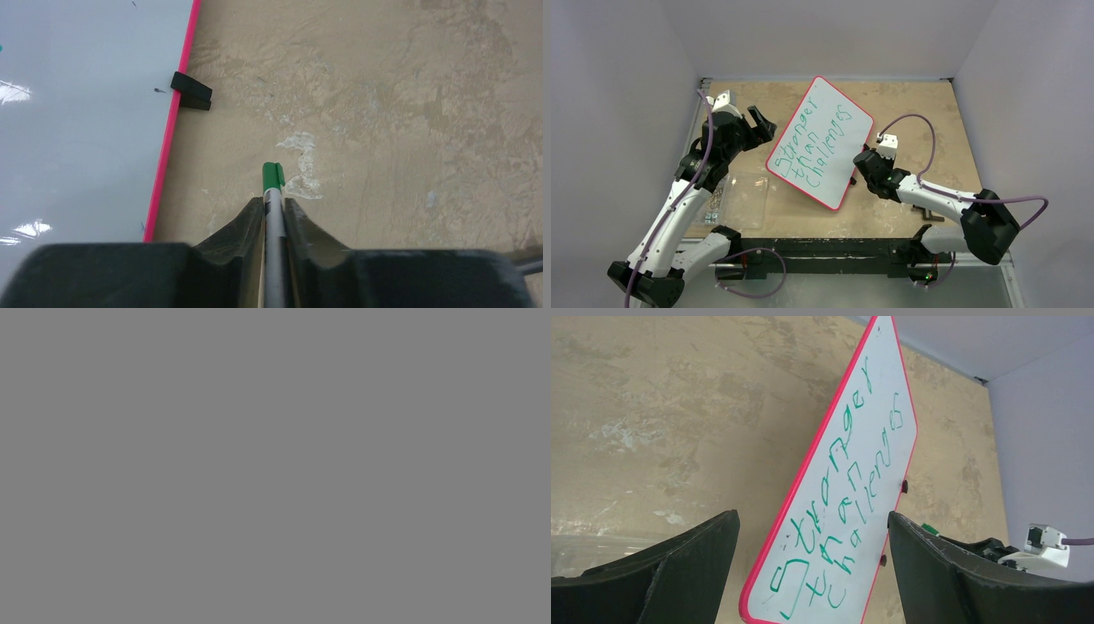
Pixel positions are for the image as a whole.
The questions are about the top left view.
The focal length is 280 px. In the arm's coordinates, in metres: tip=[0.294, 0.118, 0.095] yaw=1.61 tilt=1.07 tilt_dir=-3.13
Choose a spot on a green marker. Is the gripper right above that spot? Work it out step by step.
Green marker: at (272, 175)
Where the gripper would land: (272, 207)
Error right in the image ≈ 0.001 m
Error up in the image ≈ 0.022 m
Image right, in the arm's axes = (cos(yaw), sin(yaw)) = (cos(1.61), sin(1.61)) = (-0.039, 0.999)
Image up, in the arm's axes = (-sin(yaw), cos(yaw)) = (-0.999, -0.039)
Move = error right × image right + error up × image up = 0.001 × (-0.039, 0.999) + 0.022 × (-0.999, -0.039) = (-0.022, 0.000) m
Goal = tip + move = (0.294, 0.118) + (-0.022, 0.000) = (0.272, 0.118) m
Distance to move = √((-0.022)² + 0.000²) = 0.022 m
Lined up (within 0.02 m)? 0.022 ≥ 0.02, so no
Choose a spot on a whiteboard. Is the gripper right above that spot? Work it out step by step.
Whiteboard: at (76, 96)
Where the gripper would land: (272, 207)
Error right in the image ≈ -0.121 m
Error up in the image ≈ 0.067 m
Image right, in the arm's axes = (cos(yaw), sin(yaw)) = (cos(1.61), sin(1.61)) = (-0.039, 0.999)
Image up, in the arm's axes = (-sin(yaw), cos(yaw)) = (-0.999, -0.039)
Move = error right × image right + error up × image up = -0.121 × (-0.039, 0.999) + 0.067 × (-0.999, -0.039) = (-0.062, -0.123) m
Goal = tip + move = (0.294, 0.118) + (-0.062, -0.123) = (0.232, -0.005) m
Distance to move = √((-0.062)² + (-0.123)²) = 0.138 m
Lined up (within 0.02 m)? 0.138 ≥ 0.02, so no
